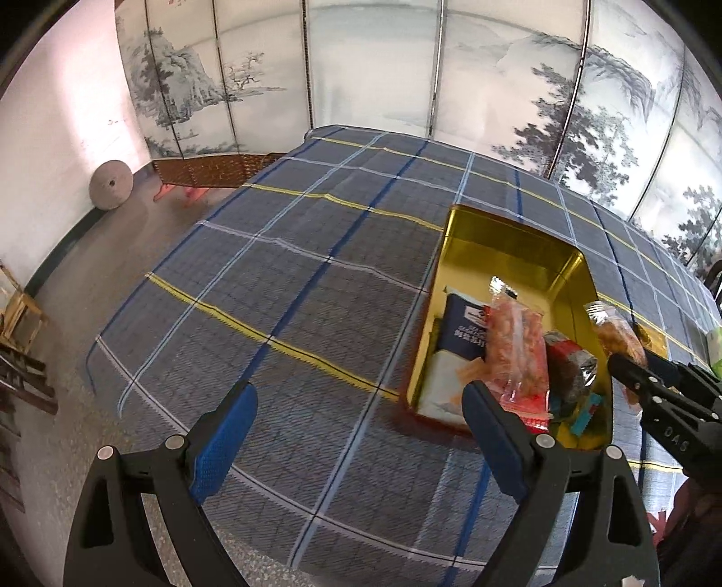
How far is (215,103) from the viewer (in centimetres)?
100.2

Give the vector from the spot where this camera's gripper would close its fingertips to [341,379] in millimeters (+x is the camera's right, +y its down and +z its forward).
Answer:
(-14, 23, 85)

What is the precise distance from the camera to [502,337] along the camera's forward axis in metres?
0.164

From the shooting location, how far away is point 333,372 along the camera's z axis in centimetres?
21.9

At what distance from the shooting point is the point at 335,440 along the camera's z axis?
18.7 centimetres

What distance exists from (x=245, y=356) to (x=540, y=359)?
231 mm

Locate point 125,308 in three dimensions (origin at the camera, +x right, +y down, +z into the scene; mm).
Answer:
(-289, 1, 252)

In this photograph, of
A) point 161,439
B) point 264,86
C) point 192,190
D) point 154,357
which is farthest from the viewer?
point 192,190

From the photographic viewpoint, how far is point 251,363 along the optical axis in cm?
22.2

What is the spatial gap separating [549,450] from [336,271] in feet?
0.828

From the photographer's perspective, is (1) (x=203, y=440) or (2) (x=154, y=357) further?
(2) (x=154, y=357)

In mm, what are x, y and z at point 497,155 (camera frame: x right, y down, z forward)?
(527, -580, 856)

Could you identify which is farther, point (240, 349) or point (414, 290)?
point (414, 290)

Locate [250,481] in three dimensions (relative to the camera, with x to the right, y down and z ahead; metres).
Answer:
(-0.079, 0.126, 0.162)

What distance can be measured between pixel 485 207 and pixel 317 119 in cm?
96.0

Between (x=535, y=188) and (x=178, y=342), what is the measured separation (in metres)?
0.628

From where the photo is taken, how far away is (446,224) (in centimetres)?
26.3

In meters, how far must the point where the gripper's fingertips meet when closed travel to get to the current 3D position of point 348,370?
0.092

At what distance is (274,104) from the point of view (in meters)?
0.964

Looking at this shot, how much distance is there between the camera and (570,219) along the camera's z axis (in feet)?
1.249

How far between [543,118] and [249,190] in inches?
38.63

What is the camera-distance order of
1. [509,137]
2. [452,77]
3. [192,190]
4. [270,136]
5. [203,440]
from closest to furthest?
[203,440], [452,77], [509,137], [270,136], [192,190]

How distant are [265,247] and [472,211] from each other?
0.243 metres

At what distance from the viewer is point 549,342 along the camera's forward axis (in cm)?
19.2

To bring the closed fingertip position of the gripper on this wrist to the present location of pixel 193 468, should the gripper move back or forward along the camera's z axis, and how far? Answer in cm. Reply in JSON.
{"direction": "back", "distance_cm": 7.4}

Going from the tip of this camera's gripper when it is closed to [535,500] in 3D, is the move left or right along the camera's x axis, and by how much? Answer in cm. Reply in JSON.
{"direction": "right", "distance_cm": 4.2}

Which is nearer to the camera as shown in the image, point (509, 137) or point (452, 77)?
point (452, 77)
